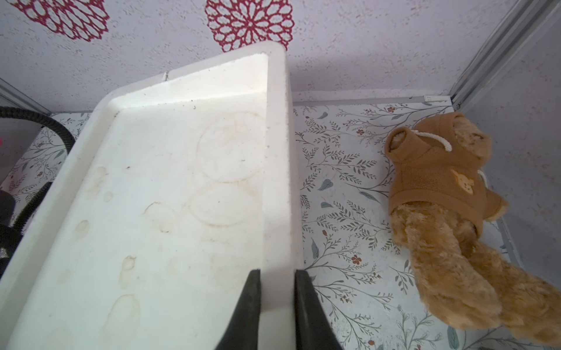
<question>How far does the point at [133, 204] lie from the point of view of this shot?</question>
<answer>15.1 centimeters</answer>
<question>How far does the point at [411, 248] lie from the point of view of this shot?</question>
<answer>26.0 centimeters</answer>
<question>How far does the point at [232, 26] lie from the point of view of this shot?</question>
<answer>38.5 centimeters</answer>
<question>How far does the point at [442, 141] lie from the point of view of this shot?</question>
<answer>29.3 centimeters</answer>
